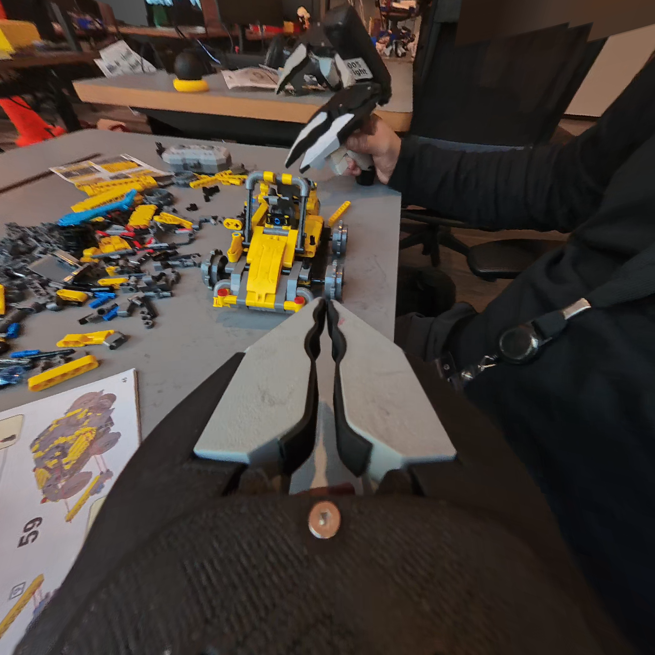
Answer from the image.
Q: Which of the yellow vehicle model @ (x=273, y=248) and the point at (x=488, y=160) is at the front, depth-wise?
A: yellow vehicle model @ (x=273, y=248)
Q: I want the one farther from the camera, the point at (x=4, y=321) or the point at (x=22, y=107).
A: point at (x=22, y=107)
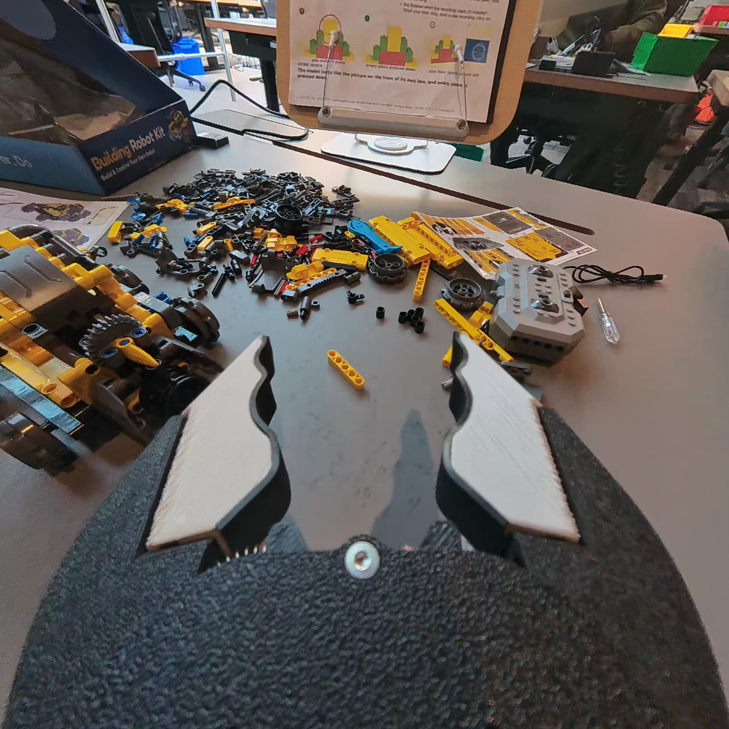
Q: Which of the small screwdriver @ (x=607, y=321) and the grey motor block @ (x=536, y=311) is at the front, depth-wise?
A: grey motor block
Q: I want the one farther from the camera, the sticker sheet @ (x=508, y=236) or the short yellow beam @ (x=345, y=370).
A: sticker sheet
